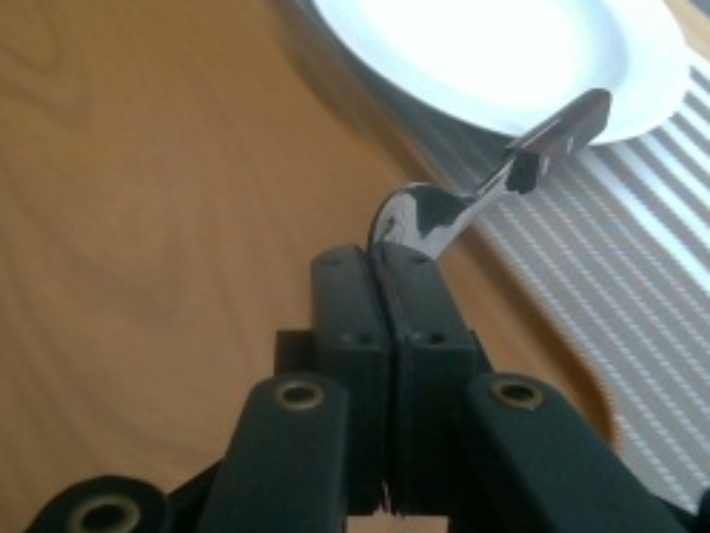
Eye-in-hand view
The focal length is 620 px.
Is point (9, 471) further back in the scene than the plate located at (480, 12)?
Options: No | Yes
No
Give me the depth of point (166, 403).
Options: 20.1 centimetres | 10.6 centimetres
20.1 centimetres
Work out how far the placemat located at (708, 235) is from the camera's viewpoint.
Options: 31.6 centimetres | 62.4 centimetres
31.6 centimetres
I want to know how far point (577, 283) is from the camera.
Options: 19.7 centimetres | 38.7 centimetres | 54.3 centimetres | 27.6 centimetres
27.6 centimetres
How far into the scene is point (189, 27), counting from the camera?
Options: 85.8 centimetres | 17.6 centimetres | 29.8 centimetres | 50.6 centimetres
29.8 centimetres
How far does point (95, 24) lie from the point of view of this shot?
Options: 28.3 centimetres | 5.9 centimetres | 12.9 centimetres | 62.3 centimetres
28.3 centimetres
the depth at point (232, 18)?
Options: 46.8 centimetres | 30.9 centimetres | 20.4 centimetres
30.9 centimetres
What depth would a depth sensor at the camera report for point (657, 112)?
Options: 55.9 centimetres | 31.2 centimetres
31.2 centimetres
